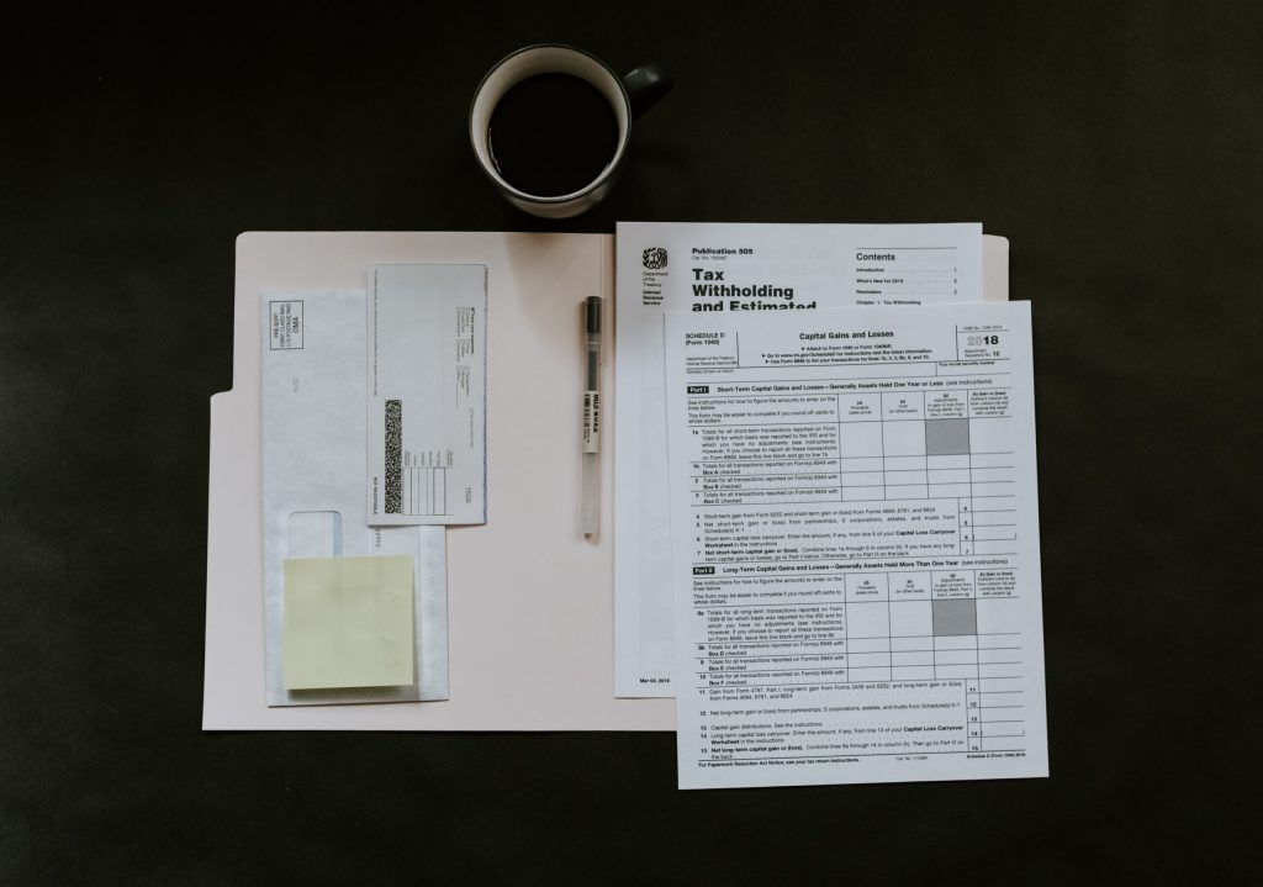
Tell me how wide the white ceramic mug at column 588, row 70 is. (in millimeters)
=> 92
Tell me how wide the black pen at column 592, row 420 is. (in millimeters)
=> 9
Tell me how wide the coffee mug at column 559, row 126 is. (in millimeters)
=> 96
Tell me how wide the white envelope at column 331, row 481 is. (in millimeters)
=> 107
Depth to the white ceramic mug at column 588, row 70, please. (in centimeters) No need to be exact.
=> 59
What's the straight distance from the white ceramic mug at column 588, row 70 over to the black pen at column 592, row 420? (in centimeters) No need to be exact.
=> 20
